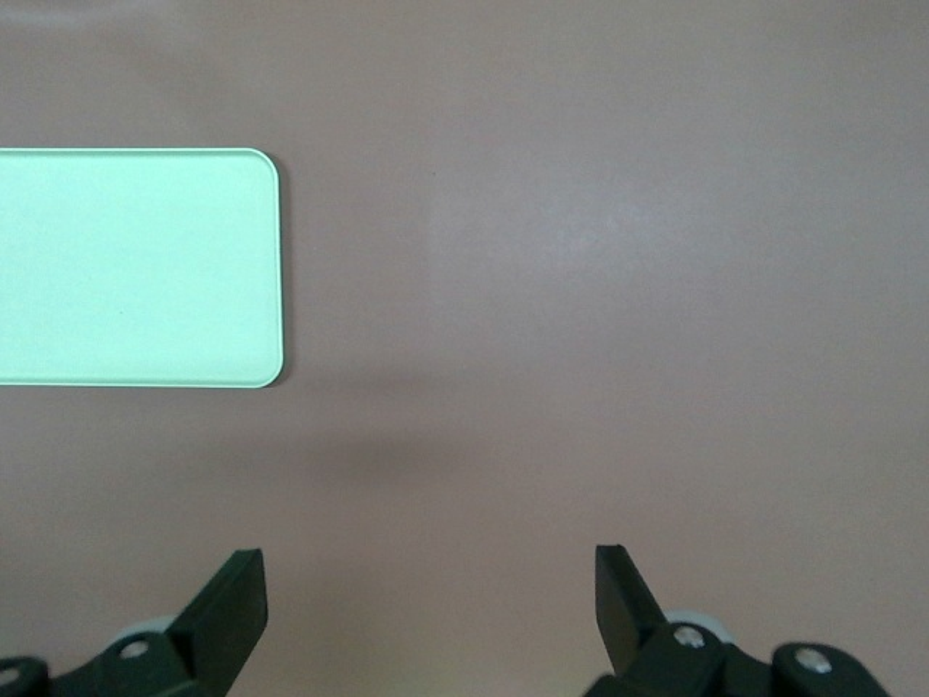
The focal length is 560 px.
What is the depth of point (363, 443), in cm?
65.3
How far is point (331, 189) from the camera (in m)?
0.621
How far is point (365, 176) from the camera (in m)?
0.618
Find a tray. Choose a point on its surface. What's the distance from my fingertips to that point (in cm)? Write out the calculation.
Where the fingertips would meet: at (431, 555), depth ≈ 16.4 cm
Tray: at (140, 254), depth ≈ 63.2 cm
Ahead = object depth - fingertip depth = 63.2 - 16.4 = 46.8 cm
Right of the fingertips ≈ -36.1 cm
Down from the fingertips ≈ -16.9 cm
Total distance = sqrt(ahead^2 + right^2 + down^2) = sqrt(46.8^2 + (-36.1)^2 + (-16.9)^2) = 61.5 cm
